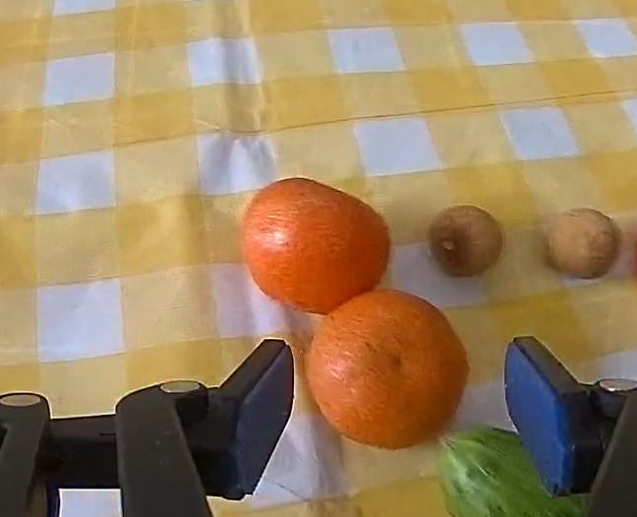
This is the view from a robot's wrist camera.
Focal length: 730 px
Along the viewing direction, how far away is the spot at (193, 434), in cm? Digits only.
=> 10.9
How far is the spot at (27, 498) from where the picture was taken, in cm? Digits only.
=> 7.5
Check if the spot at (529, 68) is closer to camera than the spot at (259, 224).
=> No.
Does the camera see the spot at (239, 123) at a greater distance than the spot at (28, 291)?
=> Yes.
